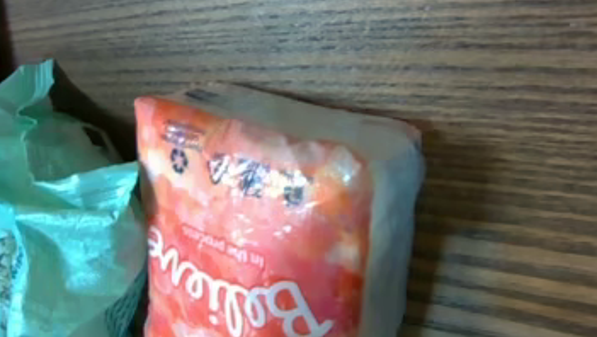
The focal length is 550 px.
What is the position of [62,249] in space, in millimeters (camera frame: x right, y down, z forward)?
(-50, 17, 116)

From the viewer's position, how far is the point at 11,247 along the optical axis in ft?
0.385

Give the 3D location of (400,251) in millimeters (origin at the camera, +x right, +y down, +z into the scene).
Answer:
(18, 15, 98)

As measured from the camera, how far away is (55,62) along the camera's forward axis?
15.6cm

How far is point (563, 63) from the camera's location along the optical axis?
89mm

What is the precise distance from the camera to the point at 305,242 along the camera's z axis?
0.297 feet

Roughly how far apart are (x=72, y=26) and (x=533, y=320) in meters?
0.132

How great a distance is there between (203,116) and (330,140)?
1.01 inches

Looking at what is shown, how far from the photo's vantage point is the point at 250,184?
0.093m

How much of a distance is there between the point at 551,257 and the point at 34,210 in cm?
10.1

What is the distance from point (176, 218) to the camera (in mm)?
105

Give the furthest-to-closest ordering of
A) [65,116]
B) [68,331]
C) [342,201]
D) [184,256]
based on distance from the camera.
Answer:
1. [65,116]
2. [68,331]
3. [184,256]
4. [342,201]

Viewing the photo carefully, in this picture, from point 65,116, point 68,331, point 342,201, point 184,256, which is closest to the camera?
point 342,201

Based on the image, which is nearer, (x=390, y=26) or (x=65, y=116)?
(x=390, y=26)

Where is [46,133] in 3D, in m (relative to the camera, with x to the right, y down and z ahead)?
(-0.061, -0.008, 0.132)

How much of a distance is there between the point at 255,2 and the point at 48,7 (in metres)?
0.070

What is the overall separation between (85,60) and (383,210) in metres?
0.099

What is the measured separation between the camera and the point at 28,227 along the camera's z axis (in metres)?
0.115

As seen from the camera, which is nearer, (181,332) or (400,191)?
(400,191)

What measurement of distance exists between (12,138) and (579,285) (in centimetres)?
12.8

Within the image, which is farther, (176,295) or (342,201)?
(176,295)

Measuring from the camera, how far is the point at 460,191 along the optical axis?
10.3cm

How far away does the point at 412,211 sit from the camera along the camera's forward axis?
0.099 m
